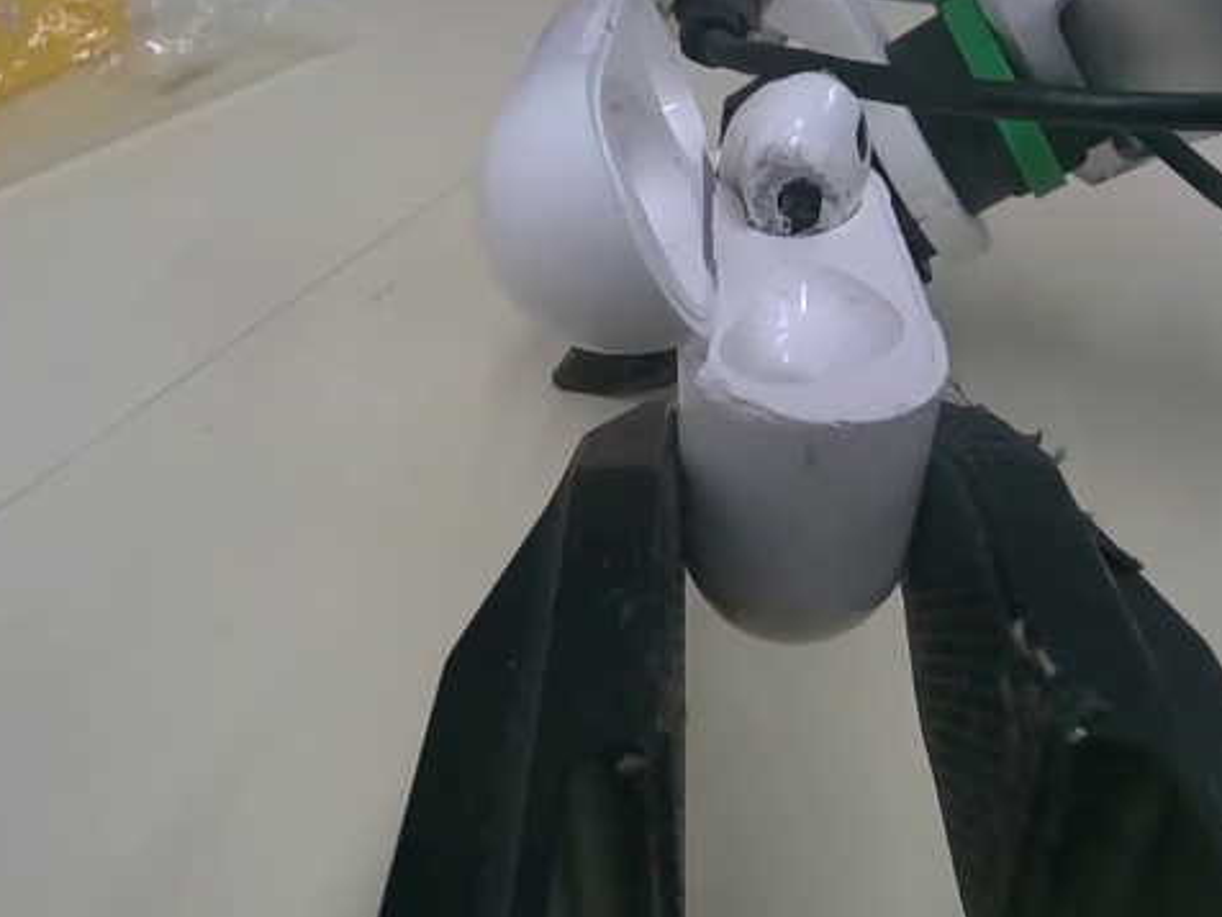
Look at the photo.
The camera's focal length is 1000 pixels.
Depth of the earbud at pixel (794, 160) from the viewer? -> 8.8 cm or so.
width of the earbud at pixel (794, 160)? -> I'd estimate 1.3 cm.
